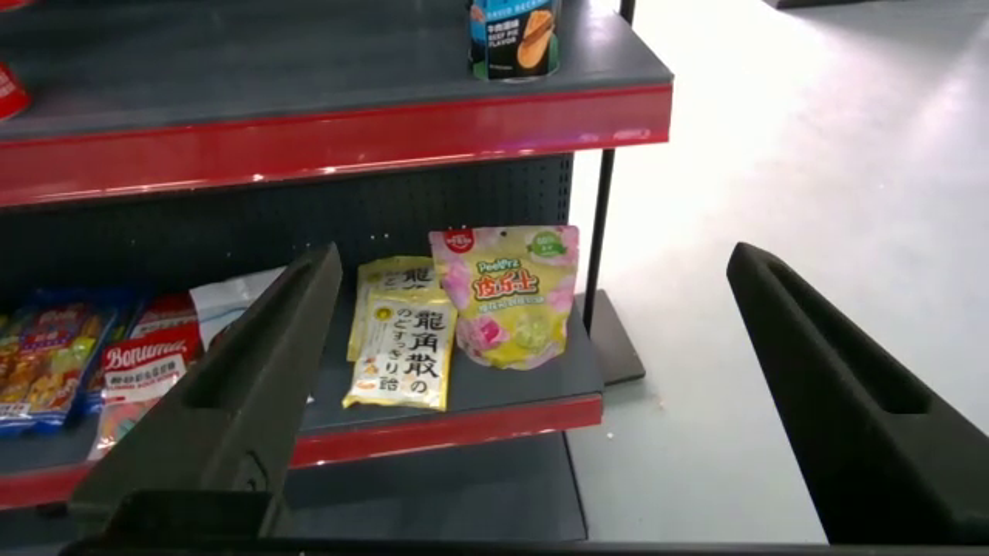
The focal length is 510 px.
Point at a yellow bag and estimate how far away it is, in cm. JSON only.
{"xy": [407, 349], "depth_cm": 69.5}
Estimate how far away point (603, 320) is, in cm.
143.8
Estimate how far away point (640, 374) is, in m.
1.323
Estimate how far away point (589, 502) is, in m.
1.120
